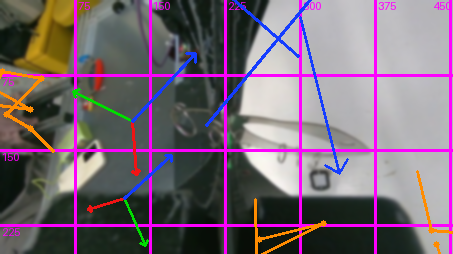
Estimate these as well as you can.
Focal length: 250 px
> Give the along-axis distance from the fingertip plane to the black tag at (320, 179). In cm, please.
8.5
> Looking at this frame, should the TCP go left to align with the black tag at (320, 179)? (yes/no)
no
